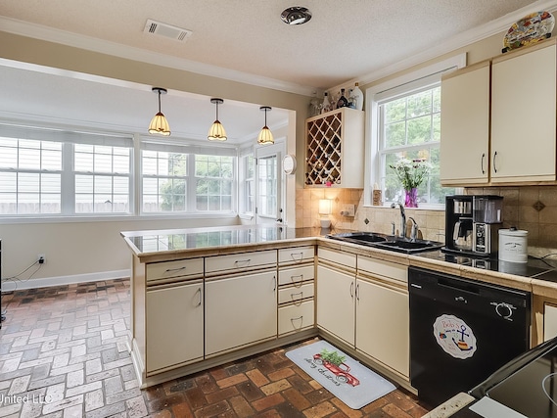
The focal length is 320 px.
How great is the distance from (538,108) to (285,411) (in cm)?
225

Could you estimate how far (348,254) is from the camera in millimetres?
2499

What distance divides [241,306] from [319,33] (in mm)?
2112

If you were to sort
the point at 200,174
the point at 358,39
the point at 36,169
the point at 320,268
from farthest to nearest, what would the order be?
the point at 200,174 > the point at 36,169 > the point at 320,268 > the point at 358,39

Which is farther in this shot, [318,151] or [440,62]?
[318,151]

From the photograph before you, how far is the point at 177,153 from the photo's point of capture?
18.2 ft

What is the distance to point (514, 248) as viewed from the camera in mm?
1818

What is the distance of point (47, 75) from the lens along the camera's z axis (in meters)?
3.01

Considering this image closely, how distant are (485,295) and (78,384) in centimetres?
261

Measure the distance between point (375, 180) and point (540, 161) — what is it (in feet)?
4.77

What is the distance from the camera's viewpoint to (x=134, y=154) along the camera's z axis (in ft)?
16.8

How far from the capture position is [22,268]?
437cm

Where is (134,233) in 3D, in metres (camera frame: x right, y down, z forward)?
(-1.38, 0.23, 3.06)

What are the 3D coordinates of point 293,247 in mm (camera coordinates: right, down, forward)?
(127, 326, 2724)

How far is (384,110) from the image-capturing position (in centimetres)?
306

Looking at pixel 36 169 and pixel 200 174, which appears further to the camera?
pixel 200 174

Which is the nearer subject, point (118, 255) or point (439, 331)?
point (439, 331)

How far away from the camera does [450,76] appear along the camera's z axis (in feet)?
7.03

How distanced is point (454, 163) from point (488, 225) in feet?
1.49

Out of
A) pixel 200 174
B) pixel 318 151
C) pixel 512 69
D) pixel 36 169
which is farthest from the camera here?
pixel 200 174

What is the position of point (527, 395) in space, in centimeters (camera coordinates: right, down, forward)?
(52, 39, 67)

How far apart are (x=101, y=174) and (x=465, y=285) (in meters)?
4.99

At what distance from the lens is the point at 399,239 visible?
8.79 feet
